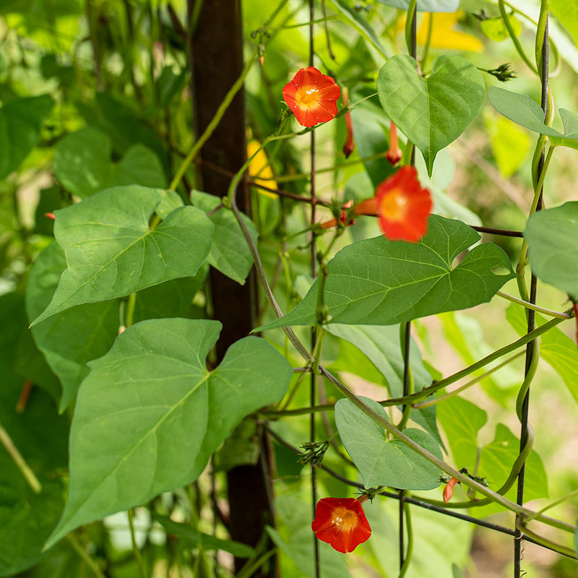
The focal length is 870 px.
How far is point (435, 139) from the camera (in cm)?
32.2
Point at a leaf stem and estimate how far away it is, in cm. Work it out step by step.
Position in the image: (535, 306)
Edge pixels: (495, 293), (570, 318)
Apparent size = sqrt((570 - 495)^2 + (318 - 293)^2) = 79 px
Actual size ≈ 2.9 cm
Distance = focal length * actual size / apparent size = 870 * 2.9 / 79 = 31.9 cm
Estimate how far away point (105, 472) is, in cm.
28.5
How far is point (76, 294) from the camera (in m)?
0.323
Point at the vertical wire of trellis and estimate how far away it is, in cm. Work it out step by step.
Position in the image: (407, 327)
Edge pixels: (402, 570), (415, 6)
Apparent size = sqrt((415 - 402)^2 + (570 - 6)^2) = 564 px
Actual size ≈ 23.3 cm
Distance = focal length * actual size / apparent size = 870 * 23.3 / 564 = 35.9 cm
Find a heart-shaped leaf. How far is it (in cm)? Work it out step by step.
Position in the image: (406, 277)
Edge pixels: (263, 327), (506, 256)
Apparent size = sqrt((506 - 263)^2 + (327 - 256)^2) = 253 px
Actual size ≈ 9.3 cm
Distance = focal length * actual size / apparent size = 870 * 9.3 / 253 = 32.0 cm
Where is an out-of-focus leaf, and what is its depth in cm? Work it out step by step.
Position in the image: (430, 100)
Edge pixels: (377, 86), (477, 112)
Apparent size = sqrt((477 - 377)^2 + (112 - 86)^2) = 103 px
Actual size ≈ 3.9 cm
Distance = focal length * actual size / apparent size = 870 * 3.9 / 103 = 32.9 cm
